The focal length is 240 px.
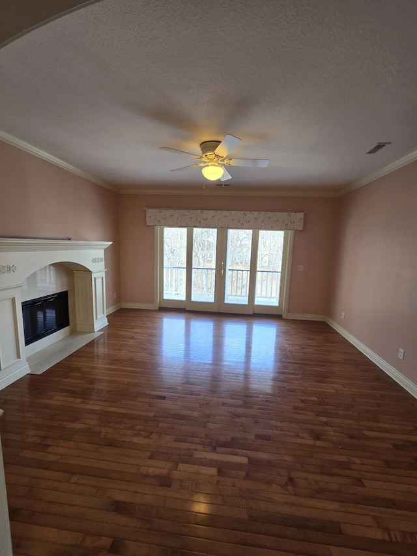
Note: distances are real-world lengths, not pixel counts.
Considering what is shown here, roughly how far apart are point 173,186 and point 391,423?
182 inches

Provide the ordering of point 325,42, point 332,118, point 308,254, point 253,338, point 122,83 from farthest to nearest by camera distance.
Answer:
1. point 308,254
2. point 253,338
3. point 332,118
4. point 122,83
5. point 325,42

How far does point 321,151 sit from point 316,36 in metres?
1.69

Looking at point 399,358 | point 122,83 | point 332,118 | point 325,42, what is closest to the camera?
point 325,42

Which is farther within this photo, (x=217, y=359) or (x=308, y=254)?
(x=308, y=254)

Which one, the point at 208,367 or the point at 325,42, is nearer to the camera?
the point at 325,42

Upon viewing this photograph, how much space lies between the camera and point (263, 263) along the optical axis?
16.9ft

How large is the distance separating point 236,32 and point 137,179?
3392 mm

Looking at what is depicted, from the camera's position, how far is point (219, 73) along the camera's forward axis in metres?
1.54

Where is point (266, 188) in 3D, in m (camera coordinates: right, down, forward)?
(1.13, -1.76, 4.63)

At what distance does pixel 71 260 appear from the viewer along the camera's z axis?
3350 mm

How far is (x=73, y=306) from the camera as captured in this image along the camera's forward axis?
3.95 m

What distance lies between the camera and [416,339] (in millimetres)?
2529

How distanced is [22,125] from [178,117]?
1.60 metres

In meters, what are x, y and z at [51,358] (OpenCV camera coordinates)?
(-2.02, 1.04, 3.05)

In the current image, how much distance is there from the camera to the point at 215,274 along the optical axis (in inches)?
208

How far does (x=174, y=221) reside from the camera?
4969mm

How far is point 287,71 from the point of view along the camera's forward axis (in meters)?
1.50

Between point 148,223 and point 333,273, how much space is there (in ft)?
13.0

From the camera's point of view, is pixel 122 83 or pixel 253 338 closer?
pixel 122 83

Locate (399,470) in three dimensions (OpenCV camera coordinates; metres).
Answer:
(1.33, 1.34, 1.64)

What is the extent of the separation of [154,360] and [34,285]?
1.89 metres

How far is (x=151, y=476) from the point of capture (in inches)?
60.7
